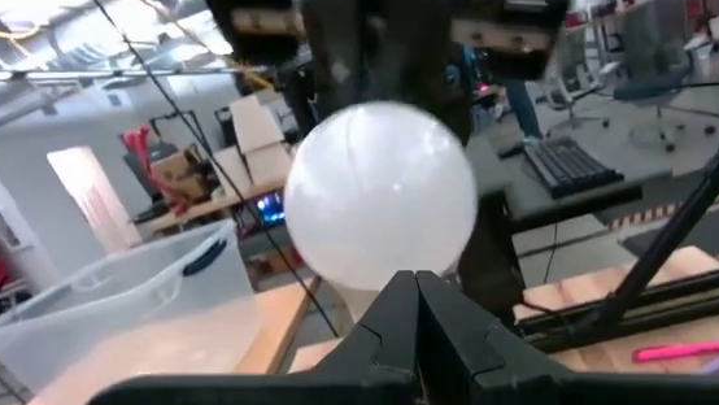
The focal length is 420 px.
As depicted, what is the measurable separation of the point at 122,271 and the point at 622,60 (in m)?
4.34

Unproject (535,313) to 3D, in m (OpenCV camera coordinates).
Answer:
(0.285, 0.180, 0.659)

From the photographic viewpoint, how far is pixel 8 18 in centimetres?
402.2

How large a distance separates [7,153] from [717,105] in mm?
7077

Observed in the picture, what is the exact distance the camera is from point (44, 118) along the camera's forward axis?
4.82 metres

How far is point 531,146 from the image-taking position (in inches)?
51.60

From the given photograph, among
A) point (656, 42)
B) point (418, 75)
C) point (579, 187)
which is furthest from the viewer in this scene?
point (656, 42)

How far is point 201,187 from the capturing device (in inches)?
97.92

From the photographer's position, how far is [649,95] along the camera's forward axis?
3.37m

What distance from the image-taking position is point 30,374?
2.617 ft

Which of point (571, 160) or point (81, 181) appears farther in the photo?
point (81, 181)

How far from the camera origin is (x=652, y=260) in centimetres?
53.4

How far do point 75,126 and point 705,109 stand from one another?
656.8 centimetres

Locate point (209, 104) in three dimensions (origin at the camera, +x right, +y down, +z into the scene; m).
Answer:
(-1.786, -1.170, 5.175)

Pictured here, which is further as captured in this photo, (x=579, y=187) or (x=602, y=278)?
(x=579, y=187)

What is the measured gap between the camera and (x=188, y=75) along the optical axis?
5120 millimetres

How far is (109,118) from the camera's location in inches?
200.36

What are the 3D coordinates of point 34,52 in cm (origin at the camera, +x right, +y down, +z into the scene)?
(-311.6, -143.7, 423.5)

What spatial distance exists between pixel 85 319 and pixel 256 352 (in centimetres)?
31.7

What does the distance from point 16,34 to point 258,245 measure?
354.2cm

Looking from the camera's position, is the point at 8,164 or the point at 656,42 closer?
the point at 656,42

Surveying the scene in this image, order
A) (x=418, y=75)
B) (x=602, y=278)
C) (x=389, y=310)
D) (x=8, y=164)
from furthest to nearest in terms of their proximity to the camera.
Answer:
(x=8, y=164) > (x=602, y=278) > (x=418, y=75) > (x=389, y=310)

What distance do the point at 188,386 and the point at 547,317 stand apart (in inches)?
26.91
